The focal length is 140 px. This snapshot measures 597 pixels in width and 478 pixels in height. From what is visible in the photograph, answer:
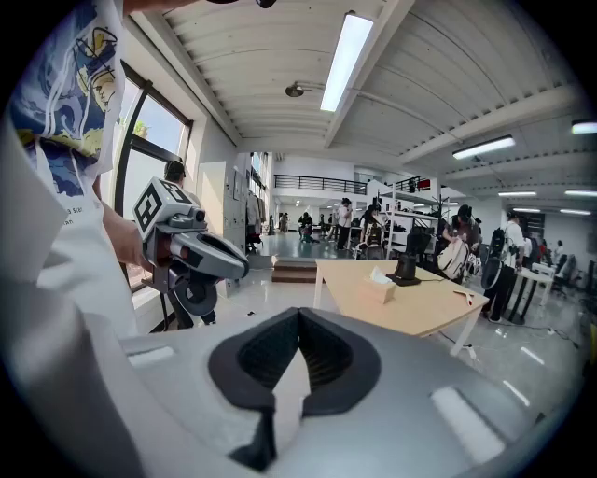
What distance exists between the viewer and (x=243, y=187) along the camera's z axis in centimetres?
226.4

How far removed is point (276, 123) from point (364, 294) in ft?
9.774

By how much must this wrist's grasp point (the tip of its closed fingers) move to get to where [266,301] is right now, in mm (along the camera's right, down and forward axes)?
(-465, 824, 1742)

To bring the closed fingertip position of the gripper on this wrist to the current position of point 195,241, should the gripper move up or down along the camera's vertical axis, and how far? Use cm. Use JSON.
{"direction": "up", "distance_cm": 4.9}

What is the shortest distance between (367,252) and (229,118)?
141.52 inches

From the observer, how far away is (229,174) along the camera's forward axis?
1.677m

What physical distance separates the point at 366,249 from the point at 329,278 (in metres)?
2.102

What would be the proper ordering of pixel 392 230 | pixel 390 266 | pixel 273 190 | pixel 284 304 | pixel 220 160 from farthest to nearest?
pixel 273 190
pixel 392 230
pixel 220 160
pixel 284 304
pixel 390 266

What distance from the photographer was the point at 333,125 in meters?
1.906

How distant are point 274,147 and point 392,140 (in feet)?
8.119

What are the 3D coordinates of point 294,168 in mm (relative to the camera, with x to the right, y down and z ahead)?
(-232, -2841, 5358)

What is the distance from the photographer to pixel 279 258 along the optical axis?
122.55 inches

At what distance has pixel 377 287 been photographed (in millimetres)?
615

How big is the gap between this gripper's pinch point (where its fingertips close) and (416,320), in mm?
658

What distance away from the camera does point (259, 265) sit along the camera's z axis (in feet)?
9.887

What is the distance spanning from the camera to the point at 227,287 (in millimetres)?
1782

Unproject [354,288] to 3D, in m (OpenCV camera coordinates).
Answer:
(0.317, 0.291, 0.773)

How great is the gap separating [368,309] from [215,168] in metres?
2.119

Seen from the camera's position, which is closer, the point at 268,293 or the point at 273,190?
the point at 268,293

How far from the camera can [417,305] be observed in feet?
1.769

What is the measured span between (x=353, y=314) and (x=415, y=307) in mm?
339

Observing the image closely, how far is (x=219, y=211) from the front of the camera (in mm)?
1626

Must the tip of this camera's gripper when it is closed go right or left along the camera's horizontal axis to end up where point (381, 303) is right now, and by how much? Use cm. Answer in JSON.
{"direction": "right", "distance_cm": 39.8}

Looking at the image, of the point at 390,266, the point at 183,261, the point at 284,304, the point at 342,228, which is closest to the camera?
the point at 183,261

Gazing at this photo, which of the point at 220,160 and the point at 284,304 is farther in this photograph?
the point at 220,160

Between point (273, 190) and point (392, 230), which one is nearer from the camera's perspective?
point (392, 230)

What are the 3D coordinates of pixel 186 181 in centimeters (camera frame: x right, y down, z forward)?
(-155.3, -77.6, 153.2)
